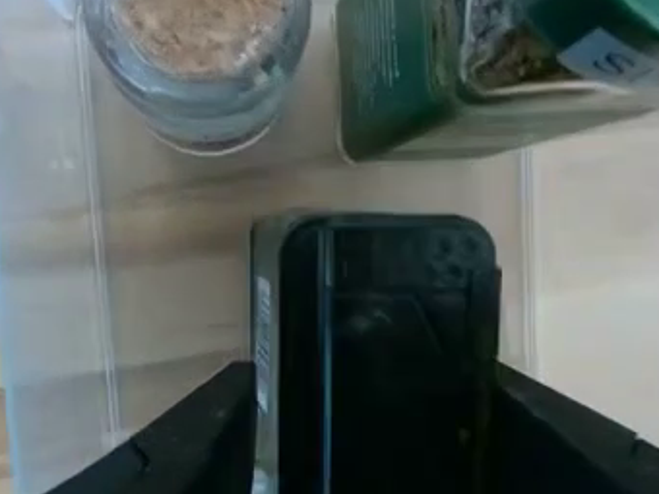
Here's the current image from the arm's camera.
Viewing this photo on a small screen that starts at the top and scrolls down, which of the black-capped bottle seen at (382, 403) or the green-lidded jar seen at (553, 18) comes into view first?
The green-lidded jar
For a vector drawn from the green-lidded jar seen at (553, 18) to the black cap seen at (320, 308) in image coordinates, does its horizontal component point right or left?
Left
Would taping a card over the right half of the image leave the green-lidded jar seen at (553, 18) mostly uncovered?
No
